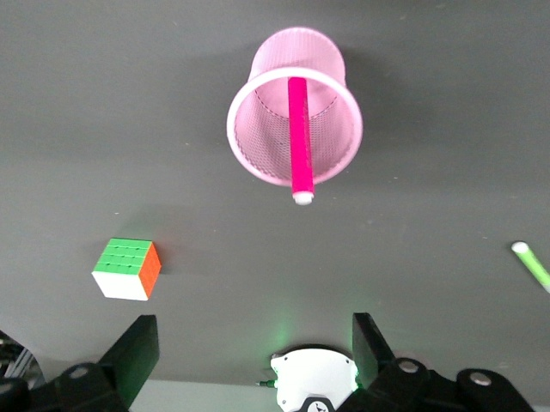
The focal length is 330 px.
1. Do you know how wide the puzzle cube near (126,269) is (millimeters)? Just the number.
88
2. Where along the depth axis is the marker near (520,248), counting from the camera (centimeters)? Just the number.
41.0
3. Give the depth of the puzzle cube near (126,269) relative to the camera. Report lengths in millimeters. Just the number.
428
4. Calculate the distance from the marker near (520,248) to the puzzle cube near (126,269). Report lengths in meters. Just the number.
0.498
